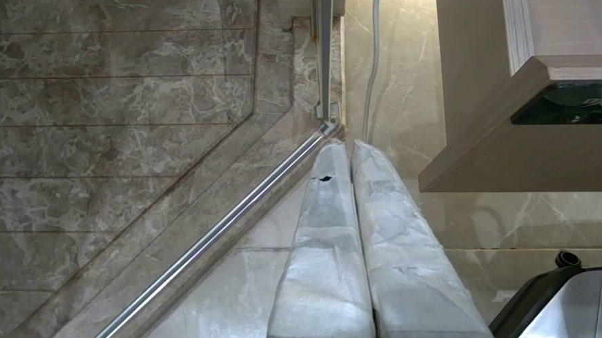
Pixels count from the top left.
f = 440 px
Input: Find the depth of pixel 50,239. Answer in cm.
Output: 61.5 cm
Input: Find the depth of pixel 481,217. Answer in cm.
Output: 61.8 cm
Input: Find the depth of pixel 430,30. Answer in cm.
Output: 69.7 cm
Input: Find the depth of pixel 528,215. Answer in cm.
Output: 61.5 cm
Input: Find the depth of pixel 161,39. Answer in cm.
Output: 69.6 cm
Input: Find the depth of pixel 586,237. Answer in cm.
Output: 60.4 cm
